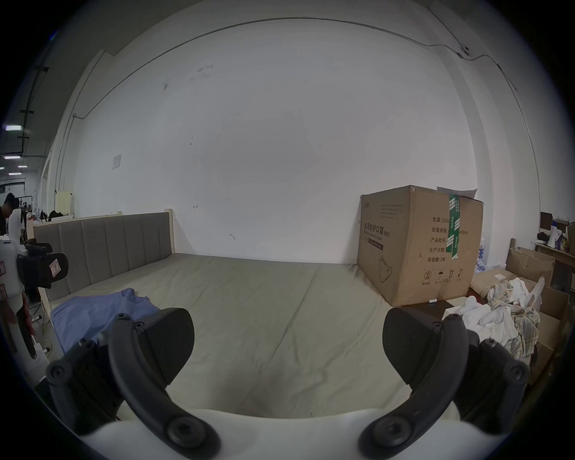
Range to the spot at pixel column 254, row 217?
1208 mm
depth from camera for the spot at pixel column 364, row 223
1061 mm
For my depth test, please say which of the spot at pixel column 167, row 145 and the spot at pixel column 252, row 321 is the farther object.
the spot at pixel column 167, row 145
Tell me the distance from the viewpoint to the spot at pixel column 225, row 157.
1170 mm
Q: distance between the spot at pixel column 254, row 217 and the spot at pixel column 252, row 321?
809 mm
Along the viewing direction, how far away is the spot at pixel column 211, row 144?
1165 mm
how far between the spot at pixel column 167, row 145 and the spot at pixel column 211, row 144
512 mm
